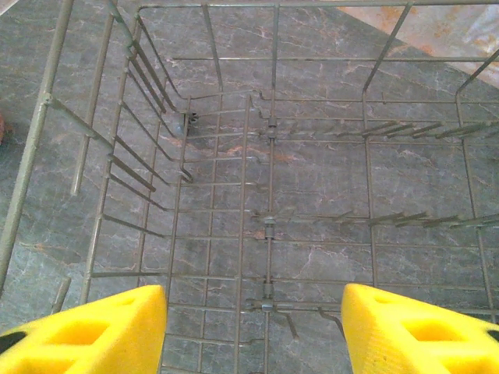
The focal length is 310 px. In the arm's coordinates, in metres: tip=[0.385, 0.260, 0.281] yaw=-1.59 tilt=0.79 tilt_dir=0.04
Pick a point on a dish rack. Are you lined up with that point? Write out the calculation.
Dish rack: pixel (273, 188)
Where the gripper would land, going straight down: (265, 293)
Offset right in the image ≈ 0.010 m
Offset up in the image ≈ 0.121 m
Image right, in the arm's axes = (cos(yaw), sin(yaw)) = (cos(-1.59), sin(-1.59)) = (-0.019, -1.000)
Image up, in the arm's axes = (-sin(yaw), cos(yaw)) = (1.000, -0.019)
Move = offset right × image right + offset up × image up = 0.010 × (-0.019, -1.000) + 0.121 × (1.000, -0.019) = (0.121, -0.012) m
Target = tip + move = (0.385, 0.260) + (0.121, -0.012) = (0.506, 0.248) m
Length of the move = √(0.121² + (-0.012)²) = 0.122 m
Lined up (within 0.02 m)? 0.122 ≥ 0.02, so no
